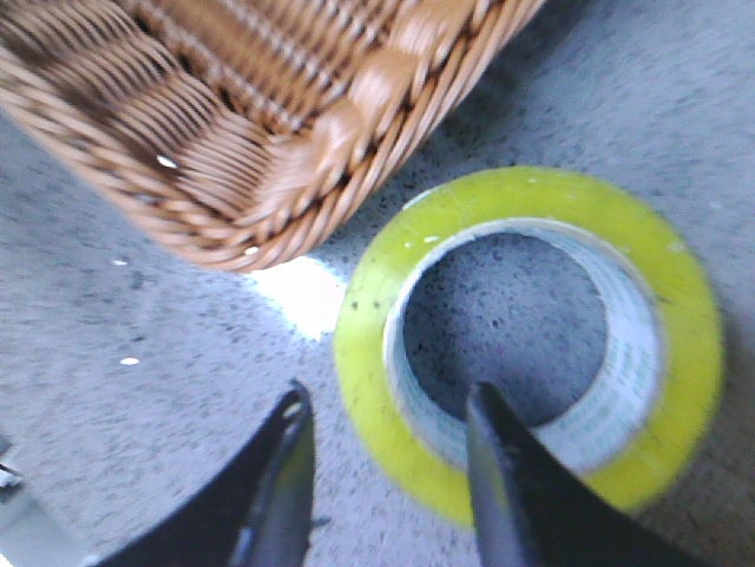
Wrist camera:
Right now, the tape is 9.4 cm from the gripper tips.
